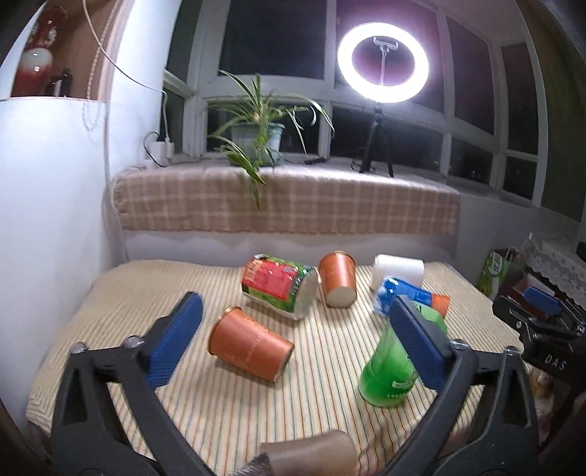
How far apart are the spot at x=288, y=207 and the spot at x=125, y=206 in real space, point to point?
around 39.7 centimetres

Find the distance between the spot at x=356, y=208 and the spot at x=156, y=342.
around 48.4 centimetres

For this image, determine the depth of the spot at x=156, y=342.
around 6.0 centimetres

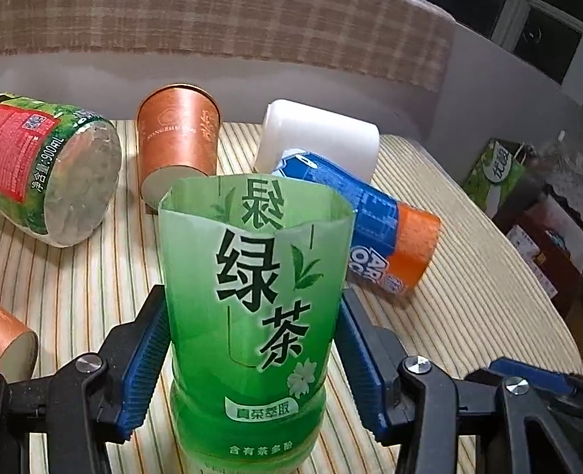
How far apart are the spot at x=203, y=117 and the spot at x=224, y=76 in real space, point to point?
around 15.5 centimetres

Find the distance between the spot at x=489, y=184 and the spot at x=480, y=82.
around 25.0 centimetres

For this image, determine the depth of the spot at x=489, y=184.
around 71.3 centimetres

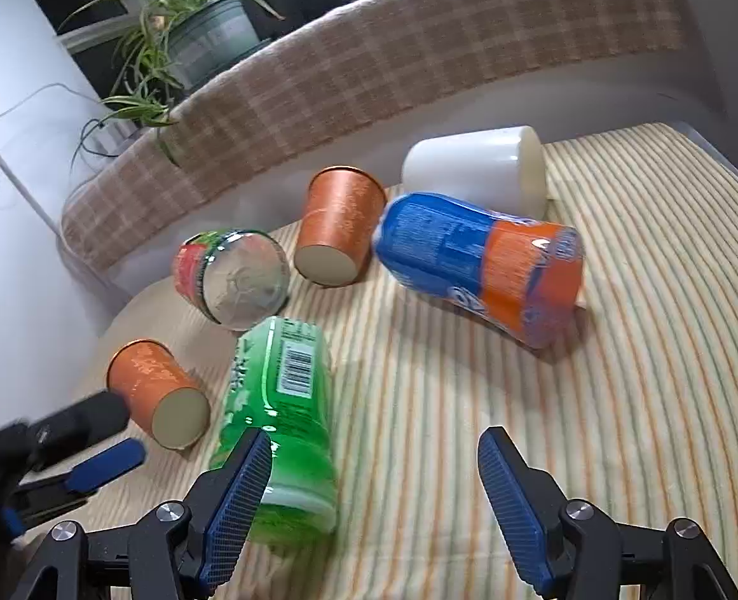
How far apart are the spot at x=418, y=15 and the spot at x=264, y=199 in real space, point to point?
around 29.1 centimetres

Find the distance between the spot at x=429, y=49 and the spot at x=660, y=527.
around 41.1 centimetres

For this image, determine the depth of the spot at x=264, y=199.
around 47.9 centimetres

